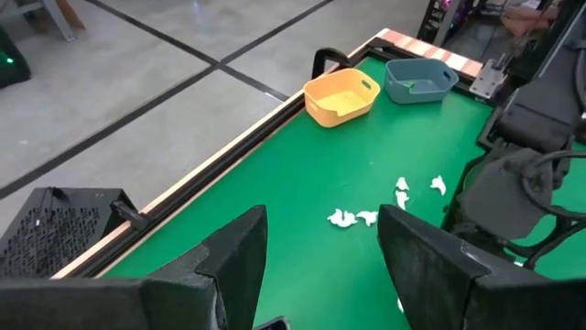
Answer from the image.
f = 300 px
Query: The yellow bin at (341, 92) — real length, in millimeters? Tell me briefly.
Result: The actual length of the yellow bin at (341, 92) is close to 174 mm.
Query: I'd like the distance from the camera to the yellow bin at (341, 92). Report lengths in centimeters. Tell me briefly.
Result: Along the camera's viewing axis, the yellow bin at (341, 92) is 71.6 cm out.
